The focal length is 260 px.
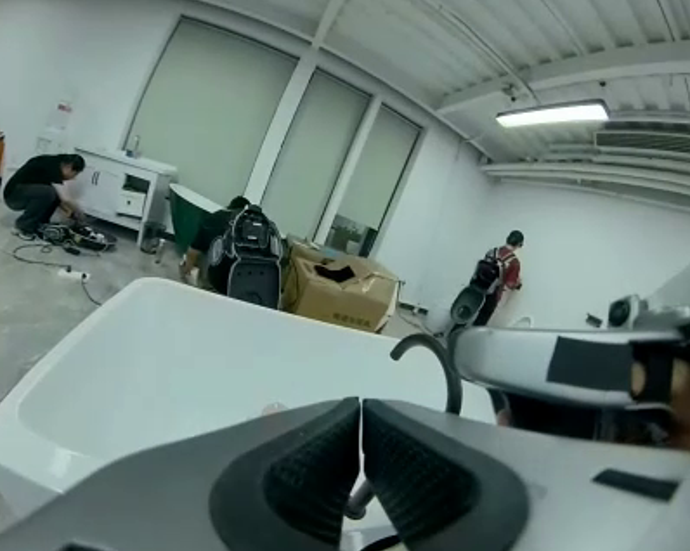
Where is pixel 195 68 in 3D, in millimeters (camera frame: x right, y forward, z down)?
(-1818, 2399, -2442)

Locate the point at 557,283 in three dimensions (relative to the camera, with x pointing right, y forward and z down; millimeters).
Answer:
(2633, 2689, 109)

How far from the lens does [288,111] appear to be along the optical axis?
9.347 ft

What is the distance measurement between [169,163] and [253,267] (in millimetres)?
2324

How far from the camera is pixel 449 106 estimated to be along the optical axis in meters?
2.803

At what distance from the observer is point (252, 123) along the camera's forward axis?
281.8 cm

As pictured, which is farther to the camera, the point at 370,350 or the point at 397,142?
the point at 397,142

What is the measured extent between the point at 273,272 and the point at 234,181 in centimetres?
202.2

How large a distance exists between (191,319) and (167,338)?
0.104 meters

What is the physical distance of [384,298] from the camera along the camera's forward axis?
2207 millimetres

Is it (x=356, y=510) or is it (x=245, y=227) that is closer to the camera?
(x=356, y=510)

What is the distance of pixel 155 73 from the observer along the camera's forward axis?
2.270 metres

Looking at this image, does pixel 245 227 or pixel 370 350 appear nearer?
pixel 370 350

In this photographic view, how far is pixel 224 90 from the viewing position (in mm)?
2596

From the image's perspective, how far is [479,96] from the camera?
2.323m

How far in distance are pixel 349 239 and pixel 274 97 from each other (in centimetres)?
209.2

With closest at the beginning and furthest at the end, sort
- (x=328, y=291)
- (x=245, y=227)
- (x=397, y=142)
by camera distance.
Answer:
(x=245, y=227) < (x=328, y=291) < (x=397, y=142)

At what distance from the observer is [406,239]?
377.5 cm

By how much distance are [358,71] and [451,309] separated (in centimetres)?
331.4

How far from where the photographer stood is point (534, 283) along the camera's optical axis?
296.2cm

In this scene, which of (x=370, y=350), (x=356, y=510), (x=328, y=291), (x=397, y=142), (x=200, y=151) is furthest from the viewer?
(x=397, y=142)

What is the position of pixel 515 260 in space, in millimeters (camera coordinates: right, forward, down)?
(2204, 2996, -185)

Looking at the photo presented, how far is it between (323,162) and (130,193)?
2241mm
